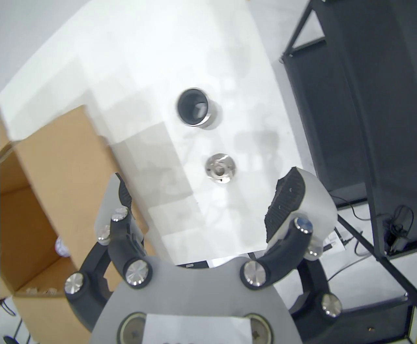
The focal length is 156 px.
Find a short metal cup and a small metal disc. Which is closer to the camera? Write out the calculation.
Short metal cup: at (195, 109), depth ~ 25.2 cm
Small metal disc: at (221, 169), depth ~ 29.2 cm
Compare the depths: 25.2 < 29.2
Closer: short metal cup
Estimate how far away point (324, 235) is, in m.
0.073
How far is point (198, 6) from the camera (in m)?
0.240
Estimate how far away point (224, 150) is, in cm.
28.4
